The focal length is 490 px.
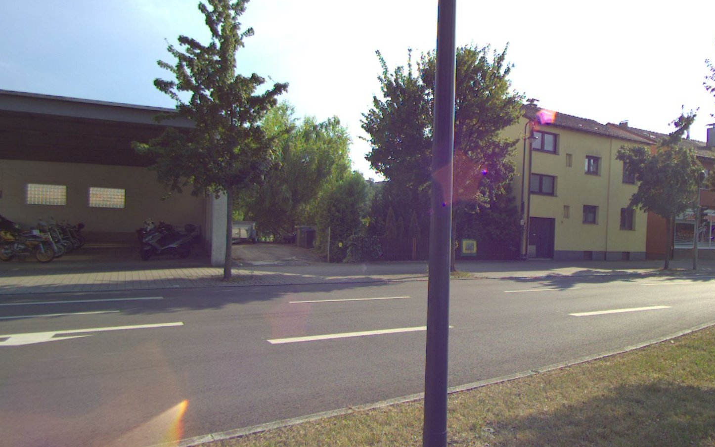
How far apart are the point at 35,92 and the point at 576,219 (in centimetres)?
2495

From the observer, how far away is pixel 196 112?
46.8 feet

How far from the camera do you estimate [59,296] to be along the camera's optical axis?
10449mm

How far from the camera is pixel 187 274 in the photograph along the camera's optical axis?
47.5 ft

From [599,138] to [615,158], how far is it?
1.77 metres

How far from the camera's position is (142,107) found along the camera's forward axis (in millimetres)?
16913

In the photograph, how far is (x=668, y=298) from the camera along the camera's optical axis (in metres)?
11.0

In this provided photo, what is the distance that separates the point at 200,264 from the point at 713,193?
3437cm

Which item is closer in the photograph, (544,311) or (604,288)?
(544,311)

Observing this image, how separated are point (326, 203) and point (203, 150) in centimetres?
1027

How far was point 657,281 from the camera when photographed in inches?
598

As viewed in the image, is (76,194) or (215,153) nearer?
(215,153)

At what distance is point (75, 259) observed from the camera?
17536 mm

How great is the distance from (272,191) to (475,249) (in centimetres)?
1155

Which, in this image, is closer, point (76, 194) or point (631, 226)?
point (631, 226)

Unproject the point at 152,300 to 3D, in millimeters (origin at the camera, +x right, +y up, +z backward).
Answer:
(-3998, -1469, -9911)

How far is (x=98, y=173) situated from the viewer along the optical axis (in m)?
33.6

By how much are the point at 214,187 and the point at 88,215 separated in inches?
881

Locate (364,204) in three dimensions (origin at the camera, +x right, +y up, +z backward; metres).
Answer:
(0.42, 0.99, -26.75)

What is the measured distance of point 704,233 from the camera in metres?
33.1

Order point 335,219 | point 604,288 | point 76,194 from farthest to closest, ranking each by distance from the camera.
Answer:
point 76,194, point 335,219, point 604,288

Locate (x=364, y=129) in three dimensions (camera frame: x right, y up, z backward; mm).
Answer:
(278, 3253, -17669)

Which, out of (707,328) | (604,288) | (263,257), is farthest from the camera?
(263,257)
